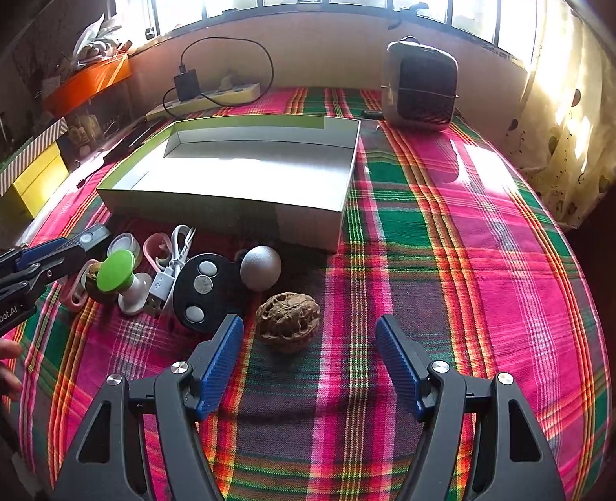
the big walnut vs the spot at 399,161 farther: spot at 399,161
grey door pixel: Can't see any grey door.
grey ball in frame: Yes.
